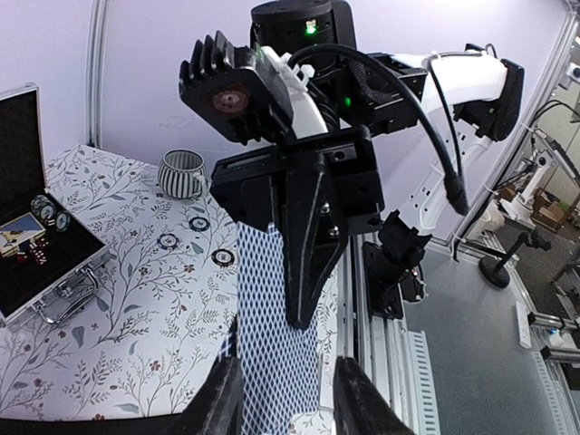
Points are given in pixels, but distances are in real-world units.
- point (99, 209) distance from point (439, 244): 80.8 cm
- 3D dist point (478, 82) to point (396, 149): 36.9 cm
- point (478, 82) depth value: 29.7 cm
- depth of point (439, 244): 75.8 cm
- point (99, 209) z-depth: 51.8 cm
